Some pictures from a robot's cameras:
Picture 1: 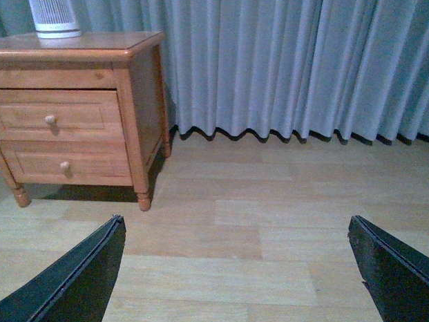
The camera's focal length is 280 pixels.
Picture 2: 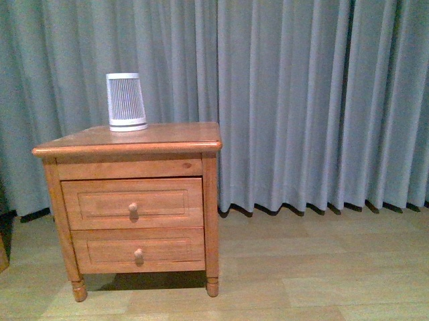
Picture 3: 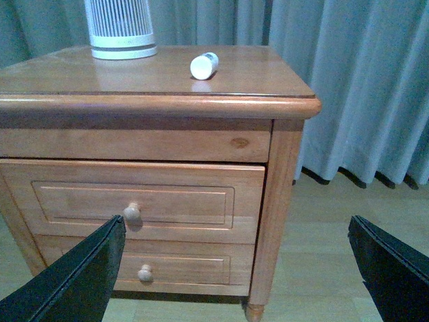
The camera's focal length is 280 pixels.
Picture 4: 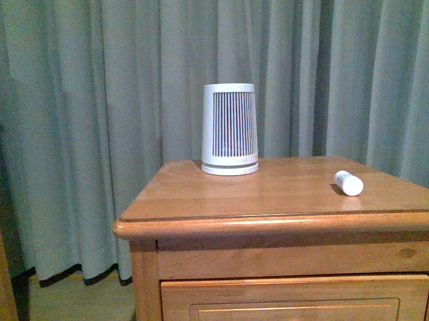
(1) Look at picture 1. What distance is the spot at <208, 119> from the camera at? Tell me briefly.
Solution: Maybe 46.5 inches.
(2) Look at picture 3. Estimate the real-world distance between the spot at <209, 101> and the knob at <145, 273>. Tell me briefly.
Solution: Best guess: 13.6 inches.
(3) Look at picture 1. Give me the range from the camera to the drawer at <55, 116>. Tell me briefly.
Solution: 27.9 inches.
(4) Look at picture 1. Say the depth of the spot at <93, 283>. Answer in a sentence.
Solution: The camera is 3.1 inches from the spot at <93, 283>.
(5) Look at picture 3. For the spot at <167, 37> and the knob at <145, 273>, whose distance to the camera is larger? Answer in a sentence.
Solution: That's the spot at <167, 37>.
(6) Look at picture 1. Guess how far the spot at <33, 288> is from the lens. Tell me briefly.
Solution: Maybe 2.5 inches.
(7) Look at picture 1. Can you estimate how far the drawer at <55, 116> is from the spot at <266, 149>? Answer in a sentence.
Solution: It's about 34.1 inches.
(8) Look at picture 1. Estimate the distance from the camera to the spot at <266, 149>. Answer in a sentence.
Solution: Its depth is about 50.1 inches.
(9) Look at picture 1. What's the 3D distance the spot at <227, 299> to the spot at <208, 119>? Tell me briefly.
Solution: Just about 29.1 inches.
